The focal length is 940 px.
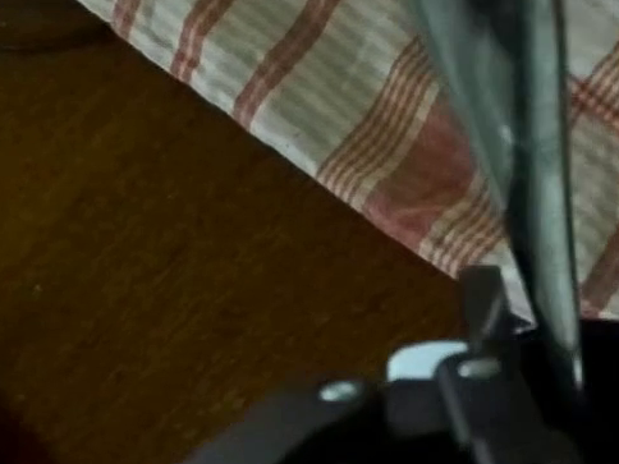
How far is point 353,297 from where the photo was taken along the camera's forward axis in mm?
288

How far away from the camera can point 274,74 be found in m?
0.300

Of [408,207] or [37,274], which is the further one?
[37,274]

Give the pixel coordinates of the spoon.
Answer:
(509,61)

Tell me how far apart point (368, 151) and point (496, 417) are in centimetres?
18.7

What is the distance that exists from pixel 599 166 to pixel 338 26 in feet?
0.316

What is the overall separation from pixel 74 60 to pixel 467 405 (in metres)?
0.261

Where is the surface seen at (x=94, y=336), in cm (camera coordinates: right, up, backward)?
(-6.9, -3.4, -31.1)

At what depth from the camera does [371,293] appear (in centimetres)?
28.7

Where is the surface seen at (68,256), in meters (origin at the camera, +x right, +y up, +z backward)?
(-0.080, -0.008, -0.322)

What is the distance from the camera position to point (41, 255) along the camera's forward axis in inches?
12.79

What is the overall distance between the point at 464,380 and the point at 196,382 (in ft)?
0.603

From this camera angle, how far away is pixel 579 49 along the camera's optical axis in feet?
0.917

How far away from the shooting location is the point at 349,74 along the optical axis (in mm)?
304

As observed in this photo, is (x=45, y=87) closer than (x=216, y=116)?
No

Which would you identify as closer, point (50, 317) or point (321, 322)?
point (321, 322)

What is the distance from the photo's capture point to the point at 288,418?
11.4 cm

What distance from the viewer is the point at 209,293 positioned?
303 millimetres
